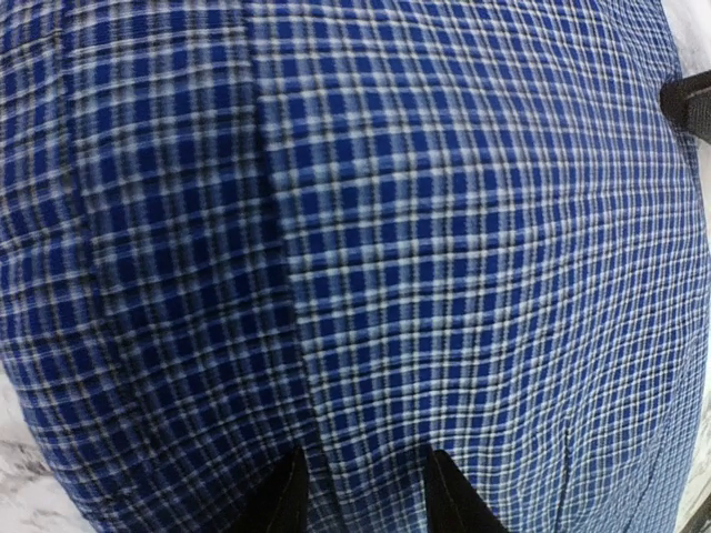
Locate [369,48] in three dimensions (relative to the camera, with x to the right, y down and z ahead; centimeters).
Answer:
(0.2, -5.3, 7.7)

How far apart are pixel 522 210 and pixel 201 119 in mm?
80

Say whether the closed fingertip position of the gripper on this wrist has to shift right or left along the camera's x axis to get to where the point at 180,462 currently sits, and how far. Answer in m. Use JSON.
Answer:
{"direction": "left", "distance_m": 0.047}

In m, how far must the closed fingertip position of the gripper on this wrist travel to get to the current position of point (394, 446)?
0.010

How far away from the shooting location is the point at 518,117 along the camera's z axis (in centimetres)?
8.9

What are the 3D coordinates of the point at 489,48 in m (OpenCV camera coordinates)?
(0.035, -0.062, 0.086)

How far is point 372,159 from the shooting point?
8.0cm

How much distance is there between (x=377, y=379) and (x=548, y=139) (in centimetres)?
8.0

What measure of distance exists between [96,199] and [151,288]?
0.074ft

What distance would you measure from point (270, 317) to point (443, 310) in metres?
0.042

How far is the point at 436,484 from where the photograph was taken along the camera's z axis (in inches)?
3.03

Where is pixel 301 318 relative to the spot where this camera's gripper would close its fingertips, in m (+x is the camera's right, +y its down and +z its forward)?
(-0.015, -0.043, -0.010)

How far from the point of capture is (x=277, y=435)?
8.8 centimetres

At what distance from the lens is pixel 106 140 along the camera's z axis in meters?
0.062

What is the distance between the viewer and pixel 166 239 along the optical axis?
0.233 feet

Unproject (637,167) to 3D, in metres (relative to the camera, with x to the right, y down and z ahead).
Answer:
(0.096, -0.037, 0.103)

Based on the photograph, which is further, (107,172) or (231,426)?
(231,426)

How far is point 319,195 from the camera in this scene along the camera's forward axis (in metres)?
0.079

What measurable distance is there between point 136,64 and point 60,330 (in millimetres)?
58

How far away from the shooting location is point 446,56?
83 millimetres

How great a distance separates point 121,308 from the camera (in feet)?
0.226

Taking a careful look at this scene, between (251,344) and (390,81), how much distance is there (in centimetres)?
6.9
